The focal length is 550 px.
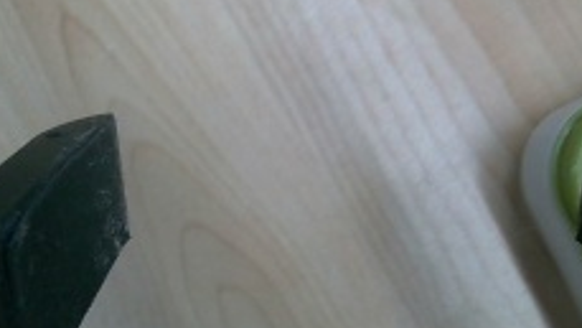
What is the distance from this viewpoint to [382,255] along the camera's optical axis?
17.3 centimetres

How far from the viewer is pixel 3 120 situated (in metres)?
0.170

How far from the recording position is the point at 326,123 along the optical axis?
0.173 meters

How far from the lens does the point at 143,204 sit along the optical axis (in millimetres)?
171

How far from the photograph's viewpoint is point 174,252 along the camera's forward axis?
0.171m

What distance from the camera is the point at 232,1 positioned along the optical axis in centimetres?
17.3

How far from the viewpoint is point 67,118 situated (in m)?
0.171

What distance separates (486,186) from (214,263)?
88mm

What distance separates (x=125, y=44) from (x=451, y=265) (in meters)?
0.123

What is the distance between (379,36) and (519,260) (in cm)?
8.4

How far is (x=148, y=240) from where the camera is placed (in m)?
0.171

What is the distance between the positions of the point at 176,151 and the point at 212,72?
0.087 ft

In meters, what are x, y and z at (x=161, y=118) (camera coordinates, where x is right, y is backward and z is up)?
(-0.039, -0.171, 0.014)

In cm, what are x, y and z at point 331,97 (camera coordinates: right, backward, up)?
(1.3, -17.3, 2.1)

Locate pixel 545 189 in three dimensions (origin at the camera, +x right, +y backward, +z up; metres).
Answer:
(0.071, -0.150, -0.007)

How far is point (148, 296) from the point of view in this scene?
0.170 m

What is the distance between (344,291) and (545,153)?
0.072 metres

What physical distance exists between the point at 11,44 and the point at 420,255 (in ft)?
0.465
